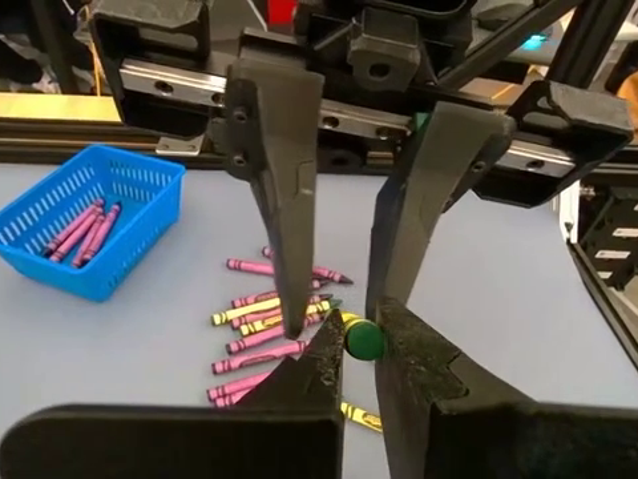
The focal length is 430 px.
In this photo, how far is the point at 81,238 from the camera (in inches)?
15.95

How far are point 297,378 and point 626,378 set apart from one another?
38.7 cm

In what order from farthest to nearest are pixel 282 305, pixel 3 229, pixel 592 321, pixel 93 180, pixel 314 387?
pixel 93 180
pixel 592 321
pixel 3 229
pixel 282 305
pixel 314 387

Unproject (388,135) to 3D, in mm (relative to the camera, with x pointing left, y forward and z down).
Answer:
(-25, 160, -38)

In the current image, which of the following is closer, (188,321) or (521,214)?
(188,321)

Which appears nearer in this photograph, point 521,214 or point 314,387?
point 314,387

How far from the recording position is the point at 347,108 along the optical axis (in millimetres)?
156

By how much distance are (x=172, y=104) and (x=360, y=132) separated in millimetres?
73

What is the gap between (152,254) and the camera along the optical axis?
0.401 meters

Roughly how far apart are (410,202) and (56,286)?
0.338 meters

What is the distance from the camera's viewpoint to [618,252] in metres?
0.607

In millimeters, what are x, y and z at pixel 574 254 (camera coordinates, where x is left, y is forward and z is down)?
(-259, 446, 16)

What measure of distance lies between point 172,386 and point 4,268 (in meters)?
0.207

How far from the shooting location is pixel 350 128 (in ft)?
0.520

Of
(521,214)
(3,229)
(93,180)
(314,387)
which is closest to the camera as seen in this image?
(314,387)

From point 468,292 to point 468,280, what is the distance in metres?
0.015

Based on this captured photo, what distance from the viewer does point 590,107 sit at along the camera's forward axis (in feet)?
0.478

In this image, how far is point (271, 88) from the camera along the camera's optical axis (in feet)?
0.422

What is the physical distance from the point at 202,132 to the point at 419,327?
0.439ft

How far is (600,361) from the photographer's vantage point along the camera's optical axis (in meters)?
0.359

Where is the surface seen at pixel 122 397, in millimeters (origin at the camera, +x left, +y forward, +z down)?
(142, 301, 114)

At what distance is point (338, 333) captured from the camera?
0.084 meters

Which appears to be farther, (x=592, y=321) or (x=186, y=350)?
(x=592, y=321)
